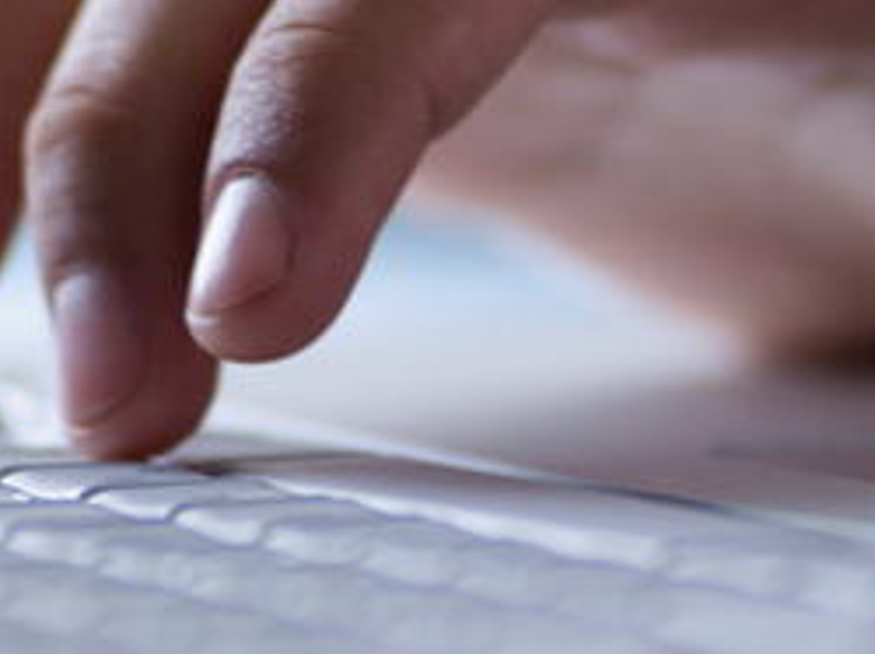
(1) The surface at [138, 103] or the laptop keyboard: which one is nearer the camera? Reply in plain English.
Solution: The laptop keyboard is closest.
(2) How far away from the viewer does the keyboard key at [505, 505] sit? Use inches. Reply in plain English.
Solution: I'd estimate 11.9 inches.
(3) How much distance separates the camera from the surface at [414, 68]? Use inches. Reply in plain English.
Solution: 14.4 inches or so.
